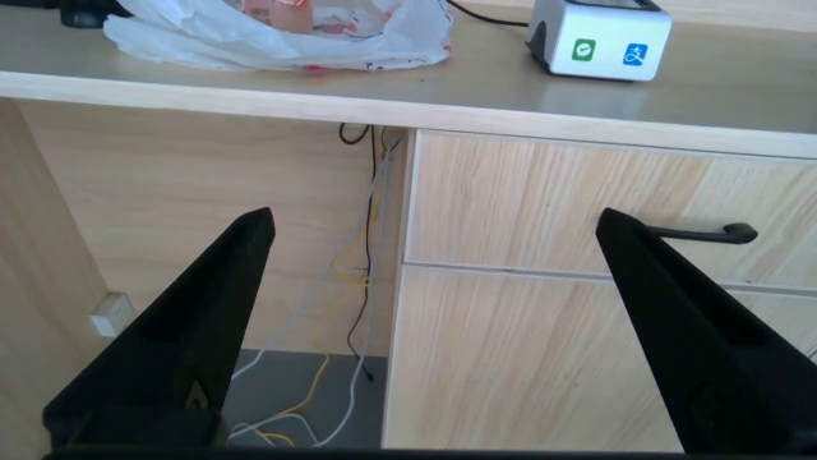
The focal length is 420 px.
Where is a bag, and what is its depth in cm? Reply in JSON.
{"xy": [217, 45], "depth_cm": 27.5}
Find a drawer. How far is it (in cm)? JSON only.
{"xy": [512, 197], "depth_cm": 33.9}
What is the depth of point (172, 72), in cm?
30.8
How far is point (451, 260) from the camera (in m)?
0.39
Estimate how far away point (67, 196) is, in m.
0.90
